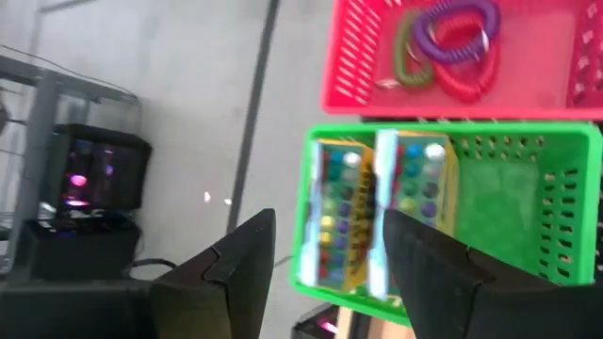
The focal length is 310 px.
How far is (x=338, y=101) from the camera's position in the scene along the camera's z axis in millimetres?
214

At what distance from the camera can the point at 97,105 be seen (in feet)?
7.791

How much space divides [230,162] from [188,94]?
601mm

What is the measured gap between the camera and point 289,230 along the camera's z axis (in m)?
1.427

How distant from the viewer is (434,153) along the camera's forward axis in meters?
0.127

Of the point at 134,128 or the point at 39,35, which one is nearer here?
the point at 134,128

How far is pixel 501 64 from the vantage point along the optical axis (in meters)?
0.203

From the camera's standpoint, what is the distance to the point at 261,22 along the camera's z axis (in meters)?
1.650

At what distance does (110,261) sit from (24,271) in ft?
1.324

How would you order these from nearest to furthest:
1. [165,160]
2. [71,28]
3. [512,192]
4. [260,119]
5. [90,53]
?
[512,192]
[260,119]
[165,160]
[90,53]
[71,28]

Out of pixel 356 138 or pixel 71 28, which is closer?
pixel 356 138

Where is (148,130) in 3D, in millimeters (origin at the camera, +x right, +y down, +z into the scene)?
(-1095, -295, 2136)

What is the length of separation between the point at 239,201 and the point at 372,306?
4.881 feet

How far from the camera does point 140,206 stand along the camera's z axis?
82.63 inches

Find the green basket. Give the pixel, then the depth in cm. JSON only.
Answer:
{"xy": [513, 203], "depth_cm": 19.0}

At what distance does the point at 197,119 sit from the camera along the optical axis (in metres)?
1.863

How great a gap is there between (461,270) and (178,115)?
2117mm

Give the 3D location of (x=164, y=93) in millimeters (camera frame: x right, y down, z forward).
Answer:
(-955, -538, 2078)
